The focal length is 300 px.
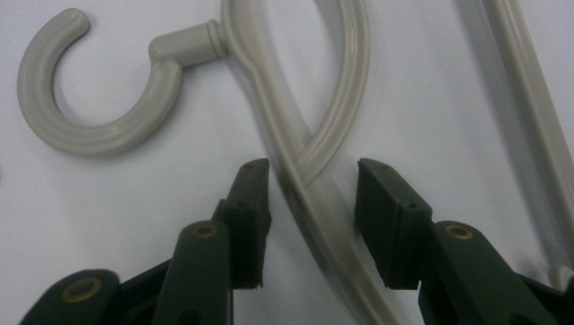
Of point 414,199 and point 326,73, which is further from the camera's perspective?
point 326,73

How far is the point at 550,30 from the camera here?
11.7 cm

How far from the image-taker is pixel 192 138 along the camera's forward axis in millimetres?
115

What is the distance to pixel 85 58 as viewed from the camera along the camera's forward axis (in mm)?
121

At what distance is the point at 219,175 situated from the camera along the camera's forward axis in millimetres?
113

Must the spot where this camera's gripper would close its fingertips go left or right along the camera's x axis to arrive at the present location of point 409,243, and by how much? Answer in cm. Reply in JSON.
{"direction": "right", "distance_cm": 2.0}

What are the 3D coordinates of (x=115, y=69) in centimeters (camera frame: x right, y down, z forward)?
(-7.0, -3.8, 12.0)

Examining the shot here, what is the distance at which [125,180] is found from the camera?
4.48 inches

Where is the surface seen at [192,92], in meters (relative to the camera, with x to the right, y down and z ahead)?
(-0.037, -0.028, 0.117)

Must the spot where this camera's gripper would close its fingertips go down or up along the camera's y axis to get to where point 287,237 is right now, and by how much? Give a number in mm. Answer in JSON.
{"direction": "down", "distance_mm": 21}

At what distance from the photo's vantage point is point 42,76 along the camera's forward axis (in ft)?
0.385

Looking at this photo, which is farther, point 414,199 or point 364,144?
point 364,144

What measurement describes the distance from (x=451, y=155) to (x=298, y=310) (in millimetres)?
81

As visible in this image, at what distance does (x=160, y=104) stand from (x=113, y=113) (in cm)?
2.4

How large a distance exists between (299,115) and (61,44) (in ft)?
0.333

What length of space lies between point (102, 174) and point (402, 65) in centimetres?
12.6

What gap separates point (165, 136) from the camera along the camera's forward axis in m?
0.115

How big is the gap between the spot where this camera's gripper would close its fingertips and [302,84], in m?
0.038

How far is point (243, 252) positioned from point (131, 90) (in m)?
0.087

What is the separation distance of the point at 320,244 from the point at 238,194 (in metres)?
0.045

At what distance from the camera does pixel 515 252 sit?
10.6 cm

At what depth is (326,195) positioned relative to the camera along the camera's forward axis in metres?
0.109

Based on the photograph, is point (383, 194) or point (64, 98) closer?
point (383, 194)

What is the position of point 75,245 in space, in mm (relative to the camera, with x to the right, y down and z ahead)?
(-81, 32, 111)

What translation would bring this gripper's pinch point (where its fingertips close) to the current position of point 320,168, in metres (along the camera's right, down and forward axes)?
(0.003, -0.004, -0.004)
